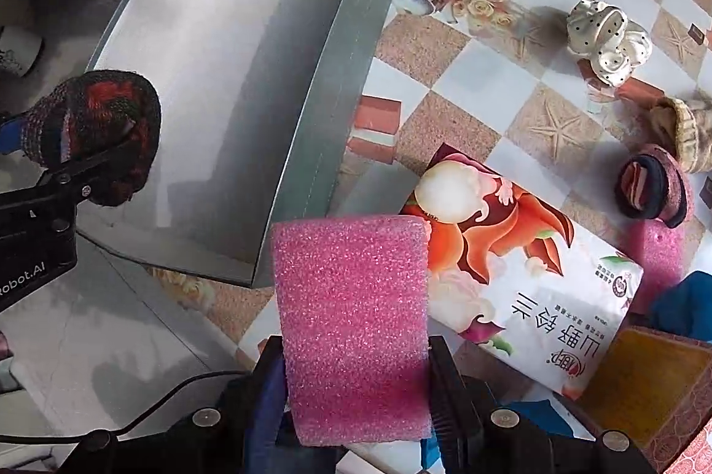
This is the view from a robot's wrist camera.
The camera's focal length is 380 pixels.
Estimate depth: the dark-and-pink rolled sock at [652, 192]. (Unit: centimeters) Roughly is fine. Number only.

19

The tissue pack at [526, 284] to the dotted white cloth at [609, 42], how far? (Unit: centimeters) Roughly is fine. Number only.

20

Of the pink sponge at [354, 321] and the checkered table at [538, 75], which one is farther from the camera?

checkered table

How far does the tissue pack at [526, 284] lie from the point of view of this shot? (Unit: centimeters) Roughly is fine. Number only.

19

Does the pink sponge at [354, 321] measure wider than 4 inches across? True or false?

False

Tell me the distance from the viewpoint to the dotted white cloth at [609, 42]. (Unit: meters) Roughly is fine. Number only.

0.20

